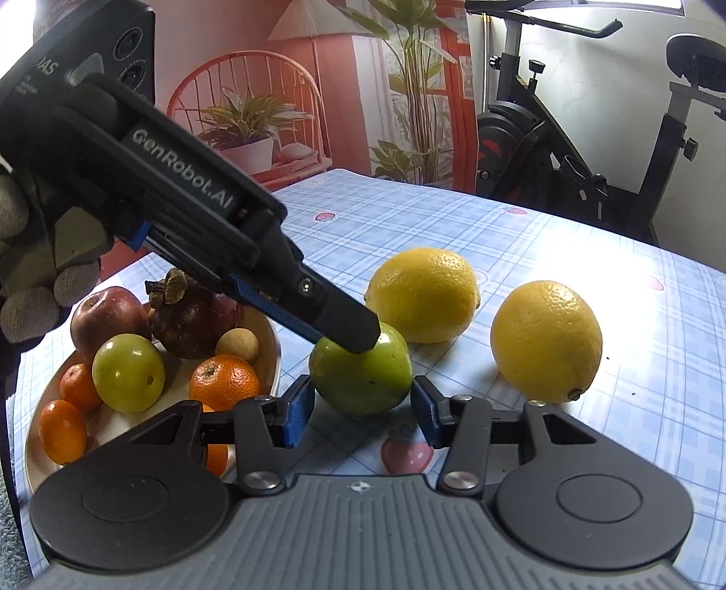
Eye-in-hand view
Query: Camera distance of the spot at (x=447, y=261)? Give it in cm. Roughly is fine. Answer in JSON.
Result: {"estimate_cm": 18}
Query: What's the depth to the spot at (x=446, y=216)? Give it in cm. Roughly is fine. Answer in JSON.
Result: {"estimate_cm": 35}
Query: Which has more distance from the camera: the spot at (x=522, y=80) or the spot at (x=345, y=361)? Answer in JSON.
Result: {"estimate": "spot at (x=522, y=80)"}
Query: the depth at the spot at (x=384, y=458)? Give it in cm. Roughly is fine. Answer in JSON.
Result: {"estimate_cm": 15}
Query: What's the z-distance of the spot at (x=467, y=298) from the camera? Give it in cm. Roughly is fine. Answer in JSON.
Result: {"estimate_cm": 18}
